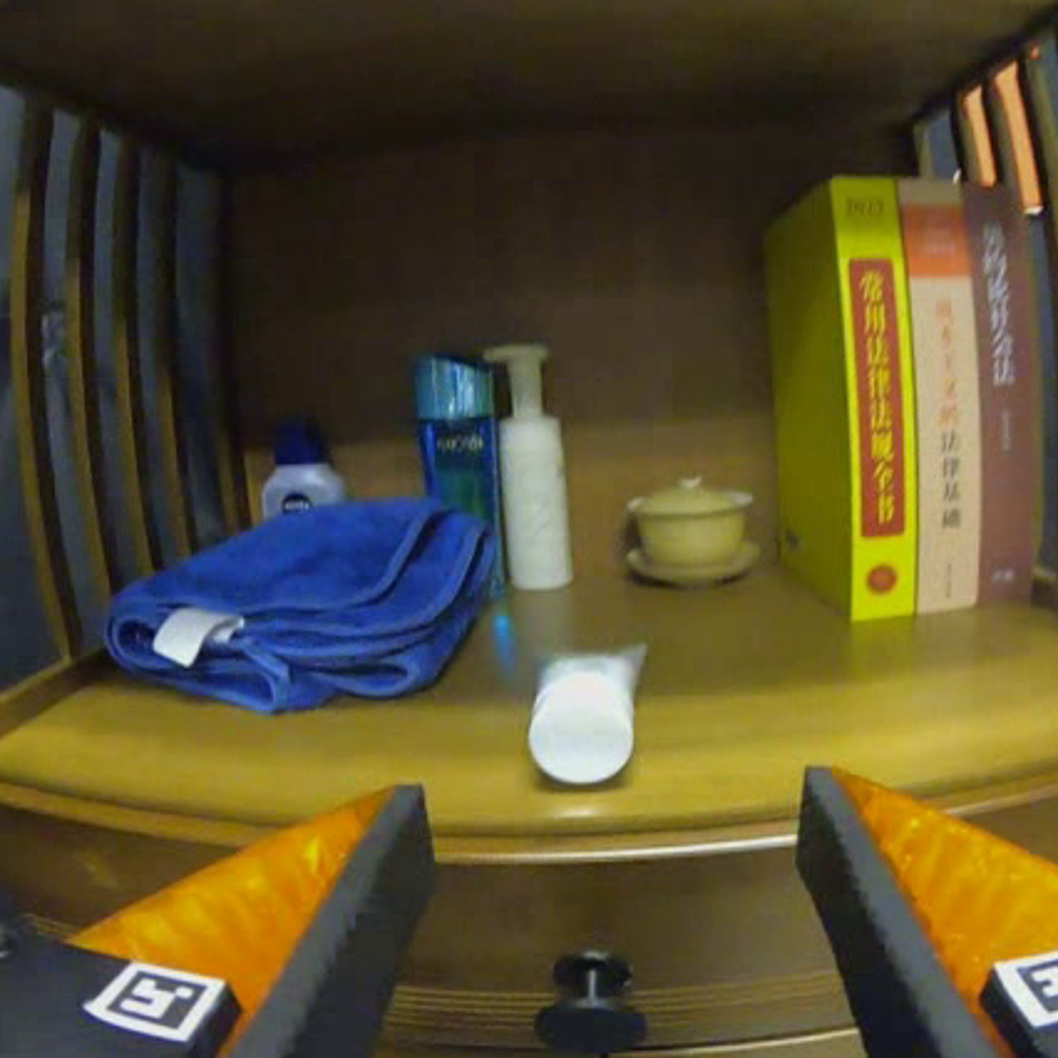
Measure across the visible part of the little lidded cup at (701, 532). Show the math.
Physical span ≈ 8.5 cm
Edges: (627, 532), (748, 532)
Apparent span = 748 - 627 = 121 px
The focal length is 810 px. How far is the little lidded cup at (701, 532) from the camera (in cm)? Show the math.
Distance from the camera = focal length · physical span / apparent span = 810 · 8.5 / 121 = 56.9 cm
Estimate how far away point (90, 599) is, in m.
0.40
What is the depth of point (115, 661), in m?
0.40
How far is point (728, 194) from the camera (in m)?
0.60
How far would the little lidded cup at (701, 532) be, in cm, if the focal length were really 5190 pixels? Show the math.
Distance from the camera = focal length · physical span / apparent span = 5190 · 8.5 / 121 = 364.6 cm
